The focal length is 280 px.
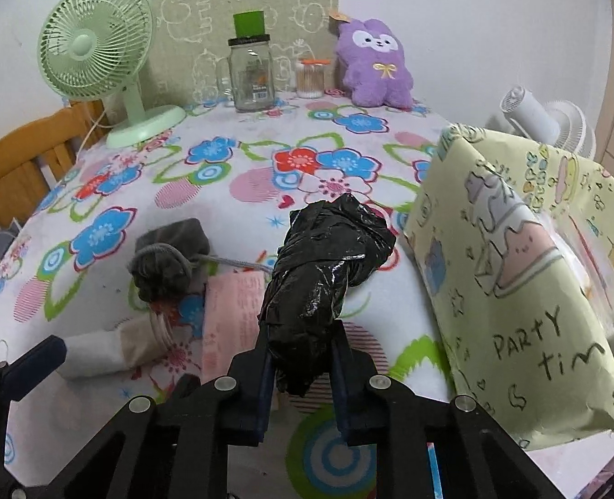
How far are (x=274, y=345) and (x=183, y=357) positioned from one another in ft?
0.27

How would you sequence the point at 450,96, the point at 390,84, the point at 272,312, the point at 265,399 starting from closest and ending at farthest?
the point at 265,399 → the point at 272,312 → the point at 390,84 → the point at 450,96

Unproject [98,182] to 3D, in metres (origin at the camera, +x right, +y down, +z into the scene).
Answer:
(-0.304, -0.102, 0.319)

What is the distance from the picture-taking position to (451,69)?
0.53 meters

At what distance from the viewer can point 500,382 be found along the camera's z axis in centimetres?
8.4

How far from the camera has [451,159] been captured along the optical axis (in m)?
0.12

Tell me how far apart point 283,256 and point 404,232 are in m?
0.11

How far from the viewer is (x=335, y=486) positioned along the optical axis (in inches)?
3.81

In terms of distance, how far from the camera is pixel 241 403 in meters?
0.07

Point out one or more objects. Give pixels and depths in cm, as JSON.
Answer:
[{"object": "flowered tablecloth", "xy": [221, 161], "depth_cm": 31.5}, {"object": "yellow-green paper gift bag", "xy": [531, 265], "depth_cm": 7.2}]

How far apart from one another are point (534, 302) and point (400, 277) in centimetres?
11.6

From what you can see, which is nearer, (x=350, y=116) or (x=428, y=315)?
(x=428, y=315)

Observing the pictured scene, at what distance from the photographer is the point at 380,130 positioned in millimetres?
371

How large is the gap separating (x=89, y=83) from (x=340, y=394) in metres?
0.51

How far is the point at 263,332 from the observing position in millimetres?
107

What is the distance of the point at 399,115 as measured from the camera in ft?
1.40

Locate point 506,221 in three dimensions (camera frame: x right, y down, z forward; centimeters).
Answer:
(7.5, -1.1, 8.5)

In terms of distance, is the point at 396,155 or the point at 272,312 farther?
the point at 396,155
